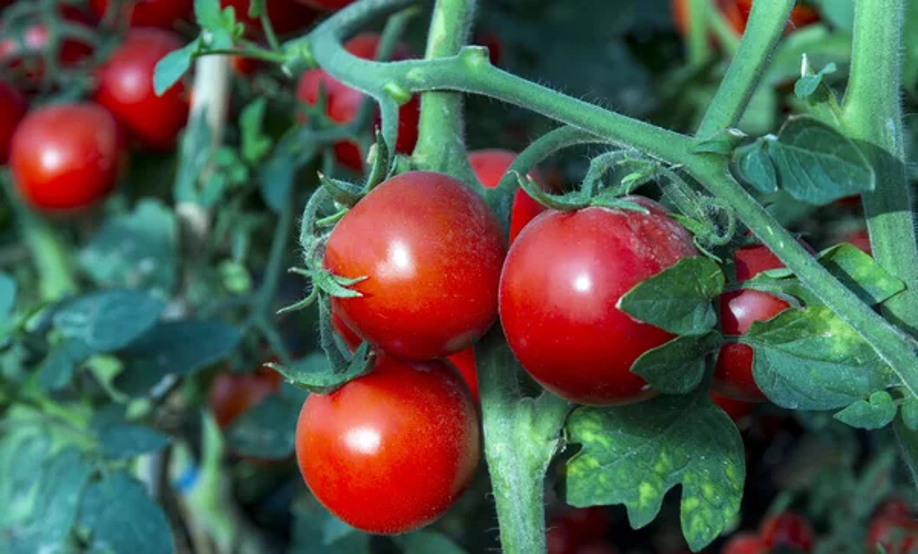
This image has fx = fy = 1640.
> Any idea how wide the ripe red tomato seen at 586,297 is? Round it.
6 cm
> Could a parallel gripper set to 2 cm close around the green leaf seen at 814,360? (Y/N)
N
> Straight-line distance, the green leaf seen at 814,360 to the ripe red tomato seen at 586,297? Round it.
7 cm
